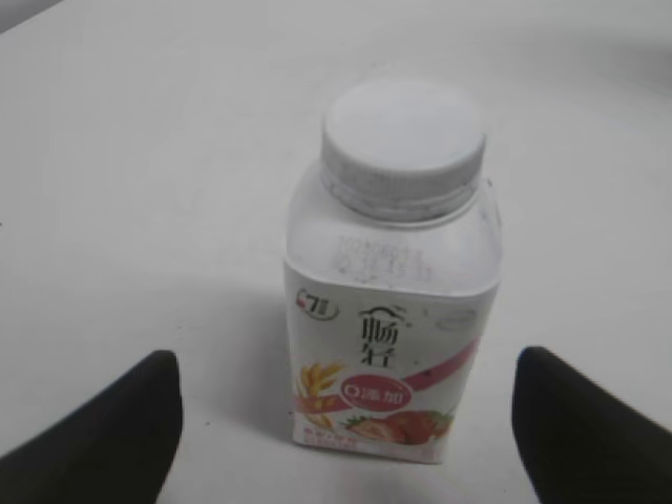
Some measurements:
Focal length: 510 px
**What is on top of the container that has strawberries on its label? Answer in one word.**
Cap

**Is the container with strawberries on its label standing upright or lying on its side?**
It is standing upright.

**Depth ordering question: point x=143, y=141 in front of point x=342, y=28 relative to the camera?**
yes

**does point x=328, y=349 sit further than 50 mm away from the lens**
yes

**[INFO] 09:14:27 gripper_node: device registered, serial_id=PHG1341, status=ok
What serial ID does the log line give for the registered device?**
The serial ID is PHG1341.

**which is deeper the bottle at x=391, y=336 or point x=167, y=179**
point x=167, y=179

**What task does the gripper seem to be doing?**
Picking up a bottle

